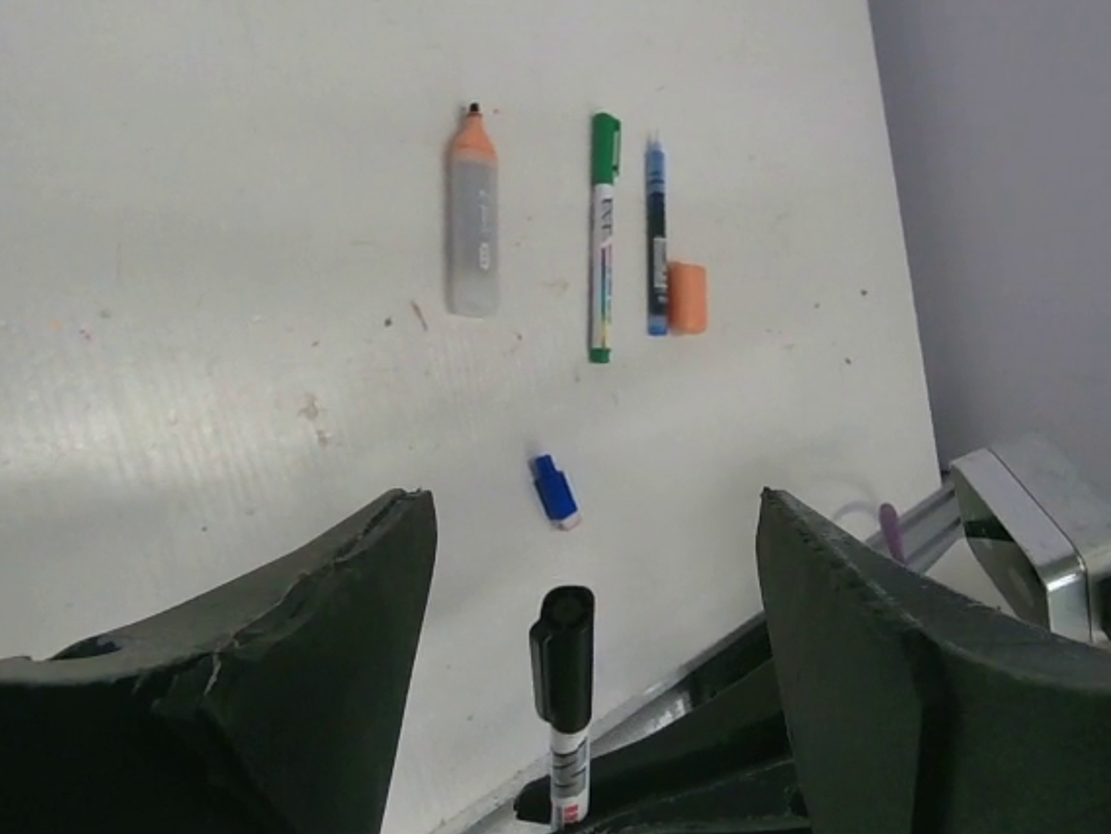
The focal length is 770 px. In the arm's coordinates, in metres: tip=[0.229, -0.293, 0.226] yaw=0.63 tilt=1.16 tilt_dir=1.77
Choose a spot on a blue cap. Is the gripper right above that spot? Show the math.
Blue cap: at (555, 493)
Where the gripper would land: (237, 501)
Offset right in the image ≈ 0.151 m
Offset up in the image ≈ 0.004 m
Image right, in the arm's axes = (cos(yaw), sin(yaw)) = (cos(0.63), sin(0.63)) = (0.808, 0.589)
Image up, in the arm's axes = (-sin(yaw), cos(yaw)) = (-0.589, 0.808)
Move = offset right * image right + offset up * image up = 0.151 * (0.808, 0.589) + 0.004 * (-0.589, 0.808) = (0.120, 0.092) m
New position = tip + move = (0.229, -0.293) + (0.120, 0.092) = (0.349, -0.201) m
Distance to move = sqrt(0.120^2 + 0.092^2) = 0.151 m
Lined up (within 0.02 m)? 0.151 >= 0.02, so no
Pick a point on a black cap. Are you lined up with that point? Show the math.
Black cap: at (567, 612)
Where the gripper would land: (237, 501)
Offset right in the image ≈ 0.006 m
Offset up in the image ≈ -0.023 m
Image right, in the arm's axes = (cos(yaw), sin(yaw)) = (cos(0.63), sin(0.63)) = (0.808, 0.589)
Image up, in the arm's axes = (-sin(yaw), cos(yaw)) = (-0.589, 0.808)
Move = offset right * image right + offset up * image up = 0.006 * (0.808, 0.589) + (-0.023) * (-0.589, 0.808) = (0.018, -0.015) m
New position = tip + move = (0.229, -0.293) + (0.018, -0.015) = (0.247, -0.308) m
Distance to move = sqrt(0.018^2 + (-0.015)^2) = 0.023 m
Lined up (within 0.02 m)? 0.023 >= 0.02, so no
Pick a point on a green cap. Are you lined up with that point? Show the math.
Green cap: at (606, 131)
Where the gripper would land: (237, 501)
Offset right in the image ≈ 0.178 m
Offset up in the image ≈ 0.204 m
Image right, in the arm's axes = (cos(yaw), sin(yaw)) = (cos(0.63), sin(0.63)) = (0.808, 0.589)
Image up, in the arm's axes = (-sin(yaw), cos(yaw)) = (-0.589, 0.808)
Move = offset right * image right + offset up * image up = 0.178 * (0.808, 0.589) + 0.204 * (-0.589, 0.808) = (0.024, 0.270) m
New position = tip + move = (0.229, -0.293) + (0.024, 0.270) = (0.253, -0.023) m
Distance to move = sqrt(0.024^2 + 0.270^2) = 0.271 m
Lined up (within 0.02 m)? 0.271 >= 0.02, so no
